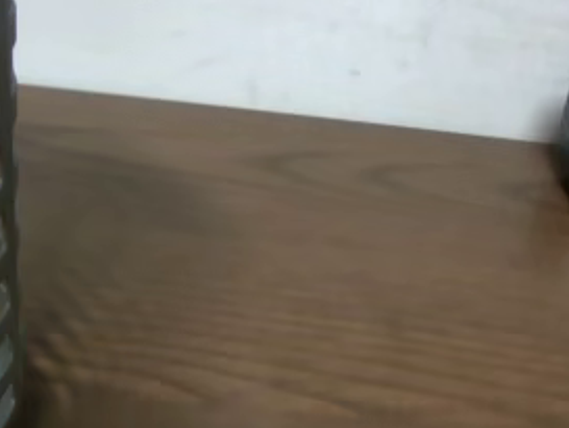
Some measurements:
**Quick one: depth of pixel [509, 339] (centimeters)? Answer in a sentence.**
In this image, the depth of pixel [509, 339] is roughly 37.2 centimeters.

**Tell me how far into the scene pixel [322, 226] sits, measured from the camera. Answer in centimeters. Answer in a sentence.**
Measured from the camera, pixel [322, 226] is 46.5 centimeters away.

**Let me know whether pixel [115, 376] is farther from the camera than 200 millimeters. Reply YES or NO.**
YES

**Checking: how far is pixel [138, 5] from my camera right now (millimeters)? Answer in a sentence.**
Pixel [138, 5] lies at roughly 589 millimeters from the camera.

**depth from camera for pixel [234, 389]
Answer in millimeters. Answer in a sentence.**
The depth of pixel [234, 389] is 331 millimeters.

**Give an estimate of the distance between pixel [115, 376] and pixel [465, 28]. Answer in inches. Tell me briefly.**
Straight-line distance, pixel [115, 376] to pixel [465, 28]: 16.1 inches.

